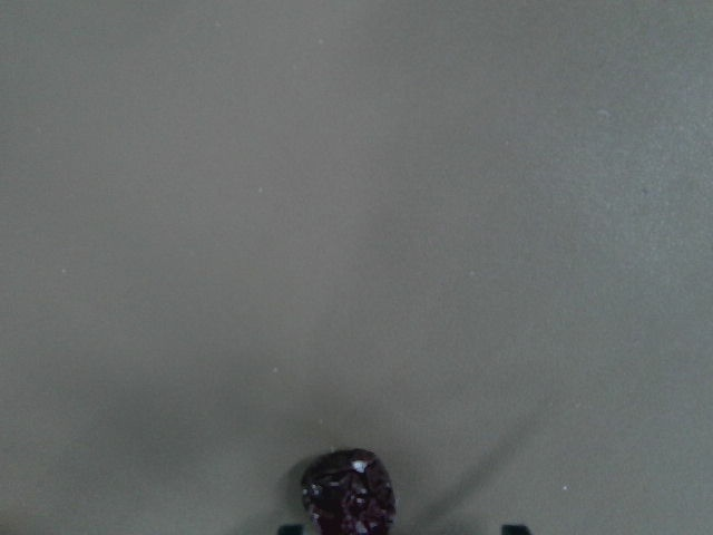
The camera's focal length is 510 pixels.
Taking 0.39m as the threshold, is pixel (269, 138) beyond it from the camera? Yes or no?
no
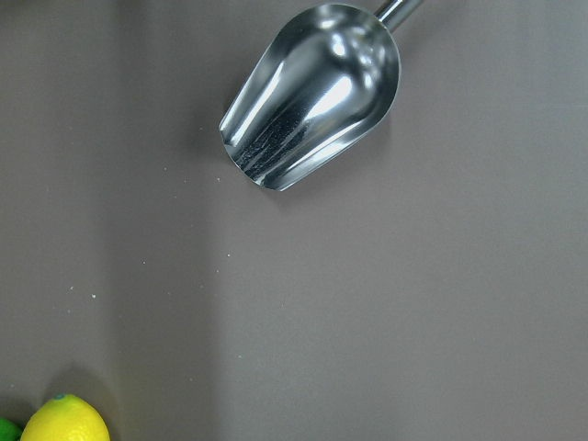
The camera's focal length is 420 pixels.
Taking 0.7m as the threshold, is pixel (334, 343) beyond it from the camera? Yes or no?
no
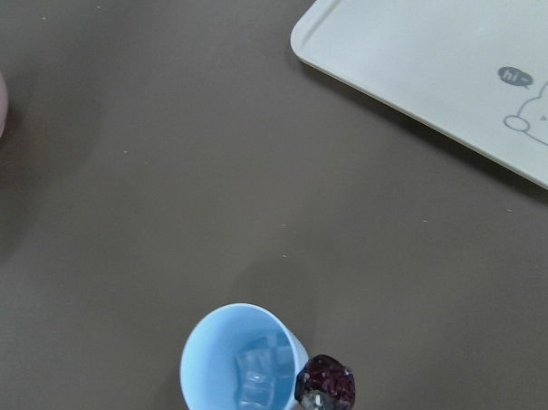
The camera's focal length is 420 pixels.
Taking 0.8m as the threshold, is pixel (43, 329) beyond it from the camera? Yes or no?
no
